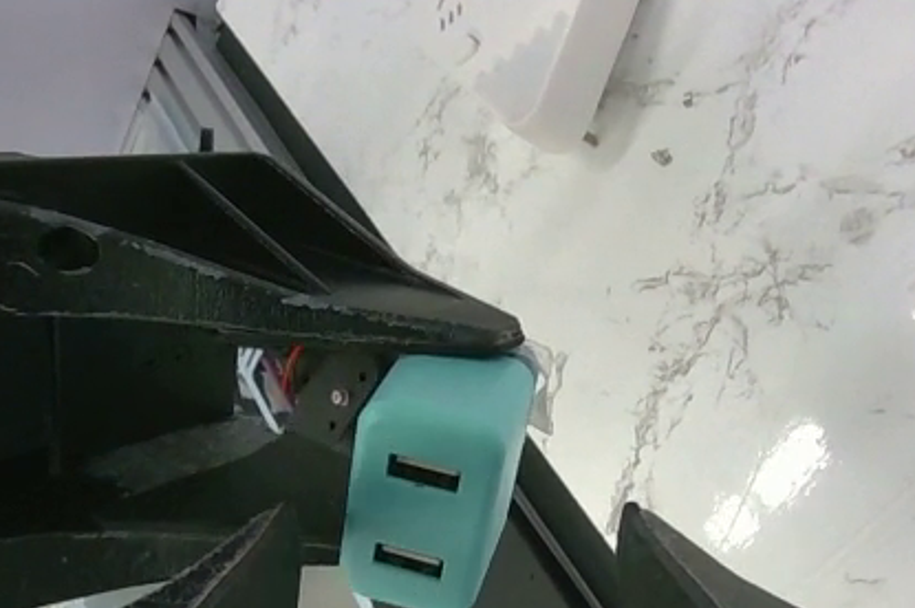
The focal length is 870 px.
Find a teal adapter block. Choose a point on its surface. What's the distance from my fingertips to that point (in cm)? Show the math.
Where the fingertips would meet: pixel (456, 530), depth ≈ 14.9 cm
Teal adapter block: pixel (439, 435), depth ≈ 14.0 cm
Forward = object depth - fingertip depth = 14.0 - 14.9 = -0.9 cm
Right of the fingertips ≈ -0.3 cm
Down from the fingertips ≈ -1.7 cm
Total distance = √(forward² + right² + down²) = √((-0.9)² + (-0.3)² + (-1.7)²) = 1.9 cm
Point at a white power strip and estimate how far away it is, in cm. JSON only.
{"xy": [528, 20], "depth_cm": 36.9}
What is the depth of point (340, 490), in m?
0.190
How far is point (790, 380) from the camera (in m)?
0.329
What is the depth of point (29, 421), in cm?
17.6
